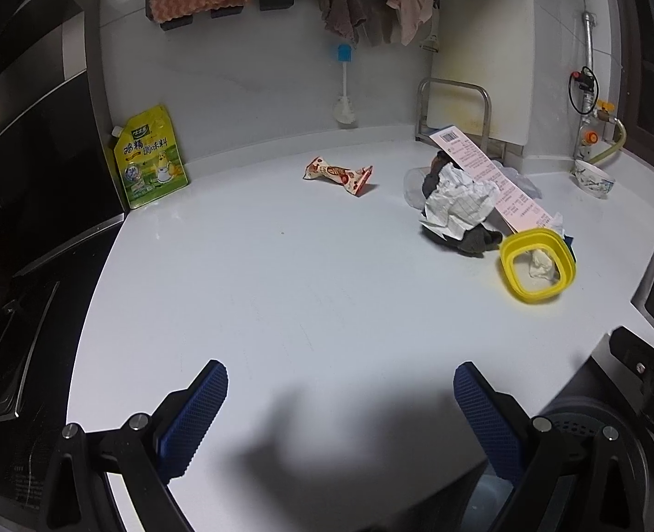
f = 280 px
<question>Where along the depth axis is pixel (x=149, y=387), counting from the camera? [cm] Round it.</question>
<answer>17</answer>
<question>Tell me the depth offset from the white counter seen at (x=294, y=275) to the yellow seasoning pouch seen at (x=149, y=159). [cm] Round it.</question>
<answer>18</answer>
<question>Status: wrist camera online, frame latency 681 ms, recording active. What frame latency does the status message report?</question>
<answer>The reported frame latency is 681 ms.</answer>
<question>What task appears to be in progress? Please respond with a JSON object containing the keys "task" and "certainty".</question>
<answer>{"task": "possibly tidying or picking up items from a kitchen counter", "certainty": "low, as nothing is being held"}</answer>
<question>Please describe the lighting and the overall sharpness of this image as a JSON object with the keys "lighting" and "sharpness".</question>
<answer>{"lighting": "bright indoor light with a soft shadow in the foreground", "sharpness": "generally clear, with fine details slightly soft"}</answer>
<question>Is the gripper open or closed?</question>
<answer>It is open.</answer>
